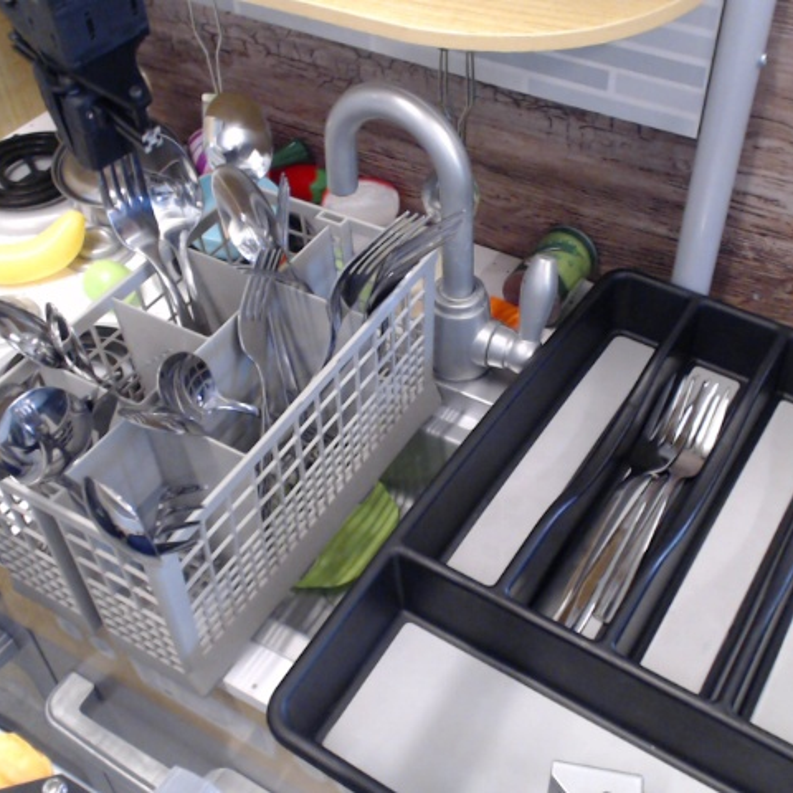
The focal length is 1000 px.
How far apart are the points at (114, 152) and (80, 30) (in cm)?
7.6
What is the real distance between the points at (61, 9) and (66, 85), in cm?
5.8
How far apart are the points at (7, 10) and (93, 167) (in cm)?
8.0
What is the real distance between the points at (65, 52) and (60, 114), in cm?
5.1
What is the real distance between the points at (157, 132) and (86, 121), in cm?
3.5
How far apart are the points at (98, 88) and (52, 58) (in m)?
0.03
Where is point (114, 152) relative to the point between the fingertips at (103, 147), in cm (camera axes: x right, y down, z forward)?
0.8, 0.4, -0.7
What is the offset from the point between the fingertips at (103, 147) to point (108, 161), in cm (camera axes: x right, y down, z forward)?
0.5, 0.9, -0.7
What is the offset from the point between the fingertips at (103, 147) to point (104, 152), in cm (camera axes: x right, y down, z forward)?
0.5, 0.6, -1.3
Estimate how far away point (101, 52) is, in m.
0.46
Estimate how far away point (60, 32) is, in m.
0.44
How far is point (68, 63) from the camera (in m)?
0.45
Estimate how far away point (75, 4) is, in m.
0.43
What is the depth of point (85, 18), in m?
0.44
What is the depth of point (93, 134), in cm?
47.9
